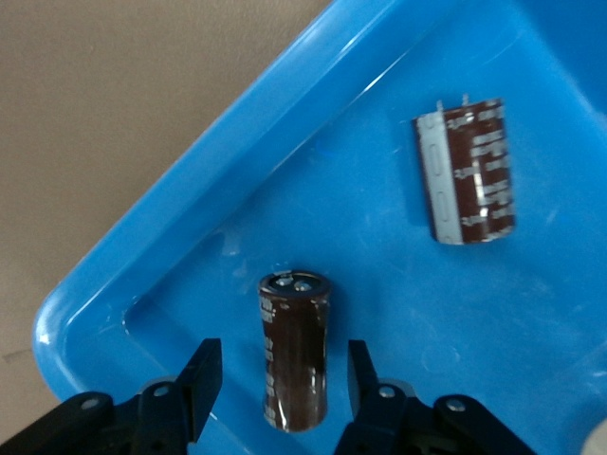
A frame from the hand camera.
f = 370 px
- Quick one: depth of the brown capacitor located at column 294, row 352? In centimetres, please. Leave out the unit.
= 13.9
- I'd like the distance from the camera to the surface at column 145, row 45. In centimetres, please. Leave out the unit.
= 14.8
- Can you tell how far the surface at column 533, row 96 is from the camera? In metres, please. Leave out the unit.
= 0.137
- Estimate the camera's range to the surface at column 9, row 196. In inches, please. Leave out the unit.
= 6.7
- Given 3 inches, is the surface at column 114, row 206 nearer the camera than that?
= no
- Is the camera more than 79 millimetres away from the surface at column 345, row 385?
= yes
